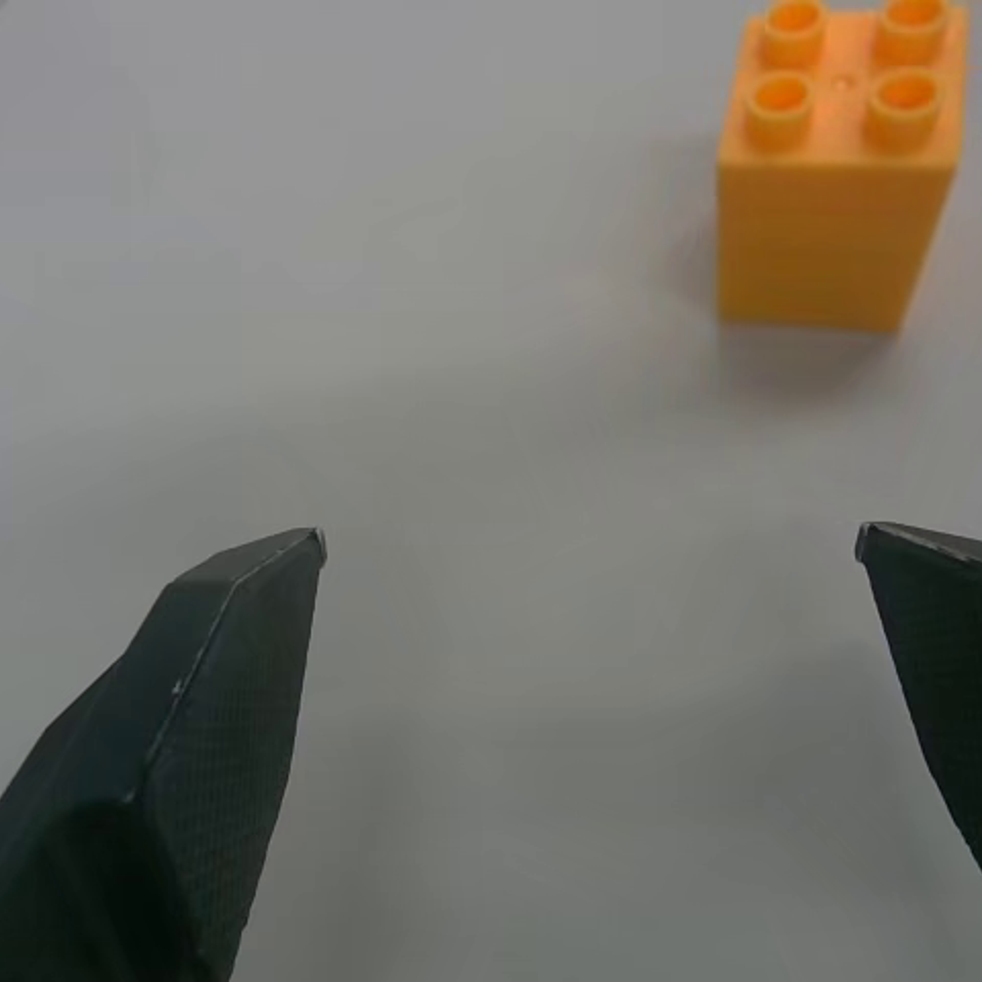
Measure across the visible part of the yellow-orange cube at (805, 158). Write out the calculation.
Real size ≈ 3.2 cm
Opposite edges: (720, 153), (954, 168)
Size in the image = √((954 - 720)² + (168 - 153)²) = 234 px
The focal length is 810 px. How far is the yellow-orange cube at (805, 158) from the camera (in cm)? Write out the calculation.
Depth = focal length · real size / size in the image = 810 · 3.2 / 234 = 11.1 cm
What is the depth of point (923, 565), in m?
0.09
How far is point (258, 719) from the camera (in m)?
0.07
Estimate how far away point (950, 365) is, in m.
0.13
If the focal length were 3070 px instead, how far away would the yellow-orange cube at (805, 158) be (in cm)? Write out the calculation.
Depth = focal length · real size / size in the image = 3070 · 3.2 / 234 = 42.0 cm
